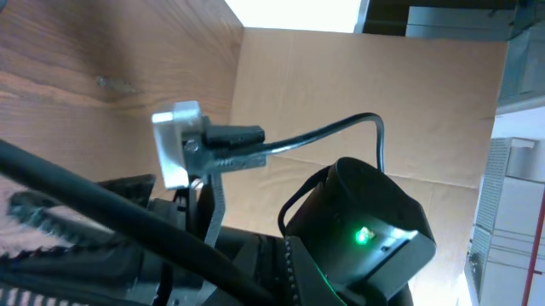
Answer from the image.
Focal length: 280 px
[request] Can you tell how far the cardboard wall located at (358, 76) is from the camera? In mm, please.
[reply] Around 836 mm.
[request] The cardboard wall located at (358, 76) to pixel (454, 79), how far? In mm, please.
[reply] Around 264 mm.
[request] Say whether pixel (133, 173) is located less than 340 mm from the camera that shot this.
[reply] No.
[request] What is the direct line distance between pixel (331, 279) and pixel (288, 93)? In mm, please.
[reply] Around 777 mm.
